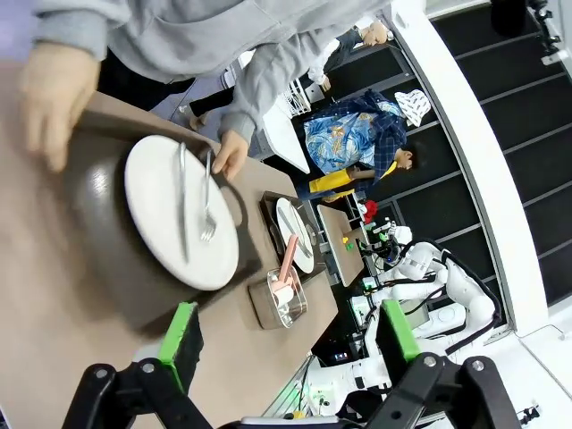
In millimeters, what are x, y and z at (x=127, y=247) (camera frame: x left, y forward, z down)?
(214, 404, 38)

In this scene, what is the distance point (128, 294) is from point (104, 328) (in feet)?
0.21

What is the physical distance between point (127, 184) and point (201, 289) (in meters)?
0.20

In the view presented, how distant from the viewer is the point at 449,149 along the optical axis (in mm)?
4175

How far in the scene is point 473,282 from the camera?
1.02 m

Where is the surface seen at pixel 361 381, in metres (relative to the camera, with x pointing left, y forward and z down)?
(-0.262, 1.000, 0.556)

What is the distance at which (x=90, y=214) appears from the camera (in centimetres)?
35.9

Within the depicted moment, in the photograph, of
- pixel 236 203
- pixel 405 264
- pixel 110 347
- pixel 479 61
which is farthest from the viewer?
pixel 479 61

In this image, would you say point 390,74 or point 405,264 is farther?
point 390,74

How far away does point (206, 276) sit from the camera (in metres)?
0.53

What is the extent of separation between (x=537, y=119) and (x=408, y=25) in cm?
242.6

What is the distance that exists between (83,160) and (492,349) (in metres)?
5.08

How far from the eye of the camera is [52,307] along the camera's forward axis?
0.869ft

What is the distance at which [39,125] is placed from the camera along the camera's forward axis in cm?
26.0

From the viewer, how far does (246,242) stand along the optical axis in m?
0.74

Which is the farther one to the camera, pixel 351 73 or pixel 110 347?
pixel 351 73

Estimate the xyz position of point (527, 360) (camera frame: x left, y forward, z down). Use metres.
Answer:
(-3.180, 3.107, 1.852)

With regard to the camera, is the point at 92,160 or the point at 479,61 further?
the point at 479,61

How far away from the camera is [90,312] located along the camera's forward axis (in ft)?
1.02

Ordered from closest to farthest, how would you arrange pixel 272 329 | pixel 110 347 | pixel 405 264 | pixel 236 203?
pixel 110 347, pixel 272 329, pixel 236 203, pixel 405 264

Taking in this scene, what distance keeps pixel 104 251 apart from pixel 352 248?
8.280 ft

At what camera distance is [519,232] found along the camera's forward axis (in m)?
3.76

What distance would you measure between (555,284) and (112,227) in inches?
215.35
